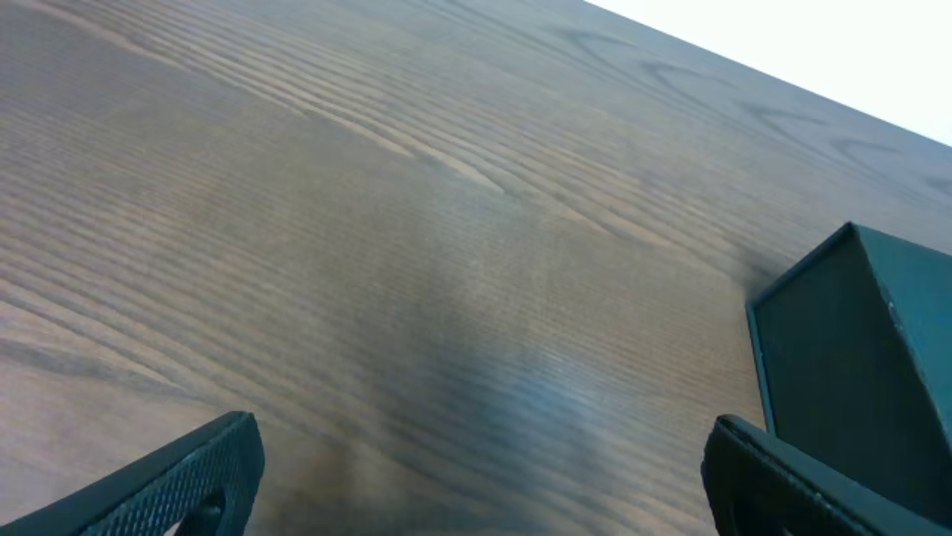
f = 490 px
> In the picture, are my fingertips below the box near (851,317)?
Yes.
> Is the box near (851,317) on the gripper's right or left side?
Right.
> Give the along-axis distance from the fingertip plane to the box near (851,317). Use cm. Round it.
12 cm.
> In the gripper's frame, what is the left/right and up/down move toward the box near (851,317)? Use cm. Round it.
18 cm to the right, then 5 cm down.
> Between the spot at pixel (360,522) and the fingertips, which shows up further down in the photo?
The spot at pixel (360,522).
